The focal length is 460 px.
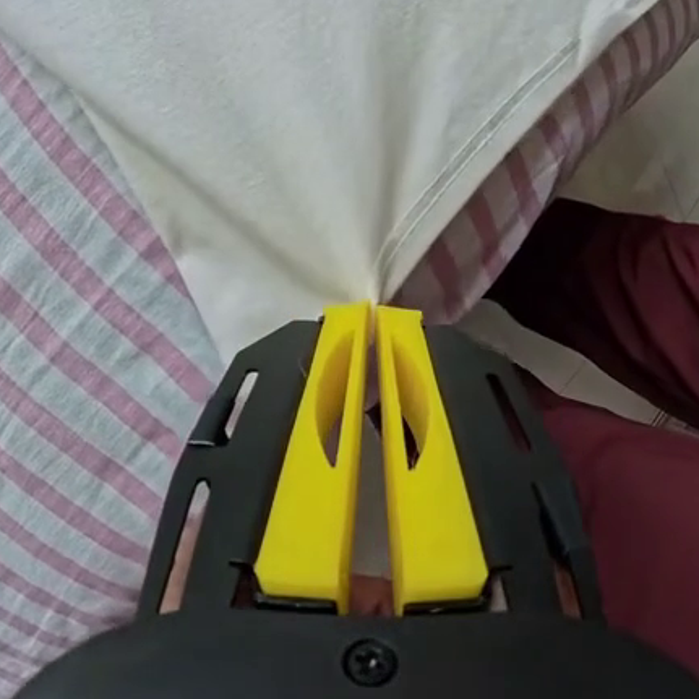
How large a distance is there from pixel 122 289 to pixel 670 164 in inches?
76.30

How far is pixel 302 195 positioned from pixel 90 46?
163 mm

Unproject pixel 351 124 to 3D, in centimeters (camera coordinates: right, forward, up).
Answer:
(0.1, 25.9, 13.8)

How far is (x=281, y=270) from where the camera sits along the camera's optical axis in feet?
0.905

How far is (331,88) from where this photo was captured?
0.253 m

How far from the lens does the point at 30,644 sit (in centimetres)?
29.8

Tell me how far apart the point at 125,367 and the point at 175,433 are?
56 mm

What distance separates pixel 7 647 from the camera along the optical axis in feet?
0.960

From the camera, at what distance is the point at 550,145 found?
12.43 inches

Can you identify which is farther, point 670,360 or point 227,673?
point 670,360

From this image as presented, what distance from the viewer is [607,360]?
1.839ft

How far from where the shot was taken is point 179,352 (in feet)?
0.926

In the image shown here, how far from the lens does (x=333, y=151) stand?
260 mm

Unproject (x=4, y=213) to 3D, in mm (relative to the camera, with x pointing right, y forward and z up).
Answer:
(-216, 228, 80)

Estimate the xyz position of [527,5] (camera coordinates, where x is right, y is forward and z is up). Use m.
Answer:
(0.135, 0.266, 0.255)

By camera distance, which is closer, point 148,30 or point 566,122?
point 148,30

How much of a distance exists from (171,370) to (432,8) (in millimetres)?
301

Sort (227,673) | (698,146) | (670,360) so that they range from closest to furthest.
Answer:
(227,673) < (670,360) < (698,146)

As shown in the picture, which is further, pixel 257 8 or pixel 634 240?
pixel 634 240

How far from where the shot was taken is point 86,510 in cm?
28.7

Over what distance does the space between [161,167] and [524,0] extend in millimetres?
290

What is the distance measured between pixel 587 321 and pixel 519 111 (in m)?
0.371

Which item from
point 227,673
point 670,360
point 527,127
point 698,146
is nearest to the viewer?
point 227,673
